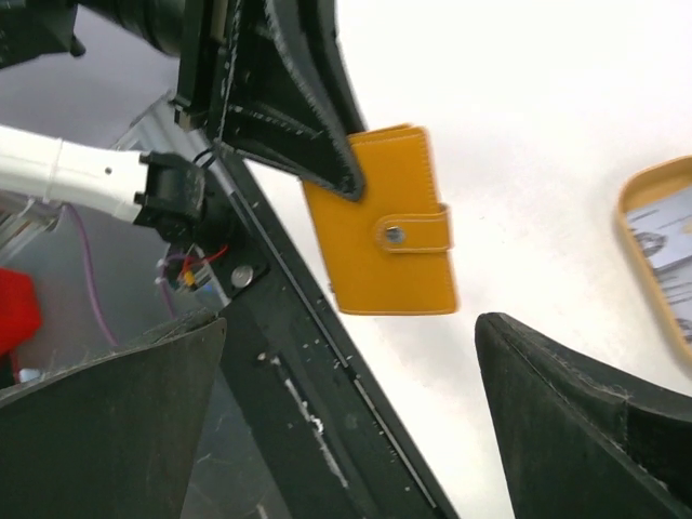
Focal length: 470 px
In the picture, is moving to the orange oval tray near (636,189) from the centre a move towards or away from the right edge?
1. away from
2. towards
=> 2
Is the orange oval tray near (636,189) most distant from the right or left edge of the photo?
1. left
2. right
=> 1
